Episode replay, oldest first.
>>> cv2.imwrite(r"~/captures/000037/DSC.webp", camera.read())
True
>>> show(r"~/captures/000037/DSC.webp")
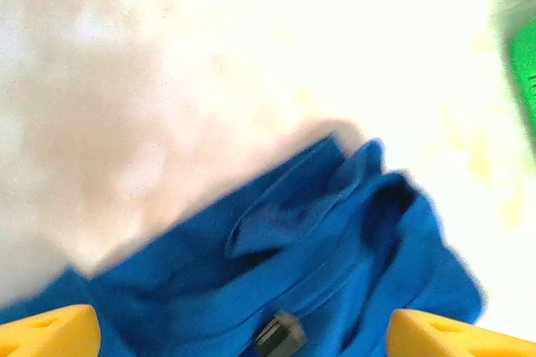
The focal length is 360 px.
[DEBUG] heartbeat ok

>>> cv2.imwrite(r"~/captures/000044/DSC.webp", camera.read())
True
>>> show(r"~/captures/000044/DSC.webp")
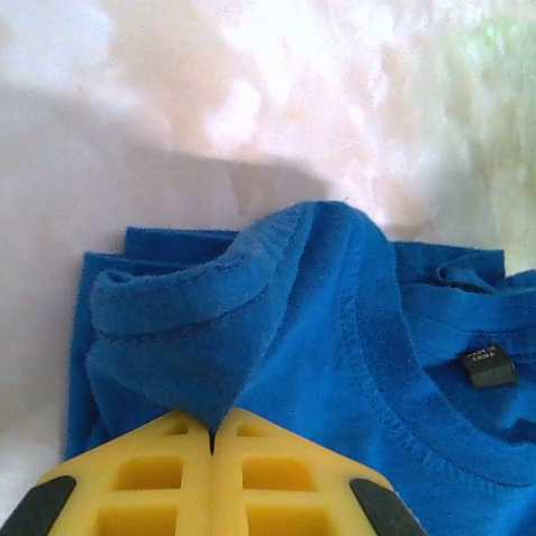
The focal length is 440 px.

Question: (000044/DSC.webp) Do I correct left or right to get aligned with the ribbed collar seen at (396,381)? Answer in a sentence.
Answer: Relative to the end effector, the ribbed collar seen at (396,381) falls on the right.

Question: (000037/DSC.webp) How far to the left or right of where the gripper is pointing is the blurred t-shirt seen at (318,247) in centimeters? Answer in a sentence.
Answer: Laterally, the blurred t-shirt seen at (318,247) lies away from the gripper tips by 3.3 cm right.

